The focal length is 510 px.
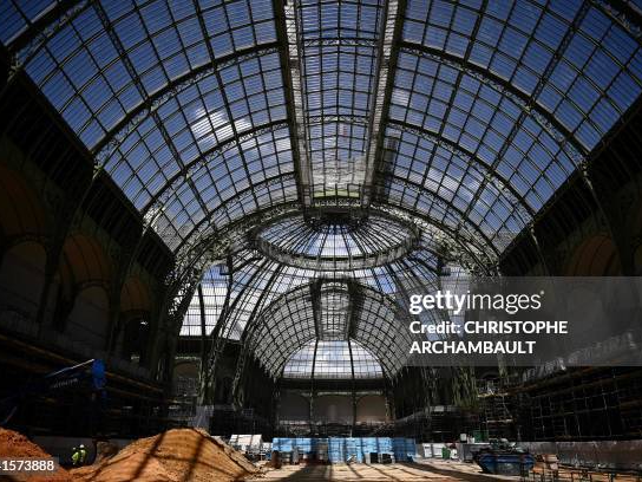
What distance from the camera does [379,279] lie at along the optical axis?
6849 centimetres

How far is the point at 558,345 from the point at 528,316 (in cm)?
650

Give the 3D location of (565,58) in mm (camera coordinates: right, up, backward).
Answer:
(13976, 10405, -28963)

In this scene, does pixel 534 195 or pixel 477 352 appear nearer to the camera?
pixel 534 195

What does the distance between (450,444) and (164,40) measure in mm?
48846

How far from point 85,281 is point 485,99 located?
3110 centimetres

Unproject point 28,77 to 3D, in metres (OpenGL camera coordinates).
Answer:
(-13.52, 7.57, -23.97)

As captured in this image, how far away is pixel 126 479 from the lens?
16.5 meters

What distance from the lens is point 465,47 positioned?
3280 centimetres

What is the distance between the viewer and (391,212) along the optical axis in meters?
50.9

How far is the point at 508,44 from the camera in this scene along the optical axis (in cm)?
3092

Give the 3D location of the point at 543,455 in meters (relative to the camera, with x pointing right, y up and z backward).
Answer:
(15.05, -14.48, -34.35)

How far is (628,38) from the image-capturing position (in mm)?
24956

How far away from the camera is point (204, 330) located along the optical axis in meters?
59.6

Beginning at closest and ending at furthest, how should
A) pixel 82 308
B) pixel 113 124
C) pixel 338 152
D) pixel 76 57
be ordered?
pixel 76 57 → pixel 113 124 → pixel 82 308 → pixel 338 152

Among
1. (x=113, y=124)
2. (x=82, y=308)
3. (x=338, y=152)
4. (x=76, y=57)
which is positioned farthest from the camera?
(x=338, y=152)

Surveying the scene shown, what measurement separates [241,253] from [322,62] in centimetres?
2770

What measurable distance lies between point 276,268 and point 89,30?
41640mm

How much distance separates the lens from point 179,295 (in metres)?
45.7

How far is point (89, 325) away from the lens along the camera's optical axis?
37.7m

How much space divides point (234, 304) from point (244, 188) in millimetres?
17329

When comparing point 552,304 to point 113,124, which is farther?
point 552,304

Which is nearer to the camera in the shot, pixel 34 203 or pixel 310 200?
pixel 34 203
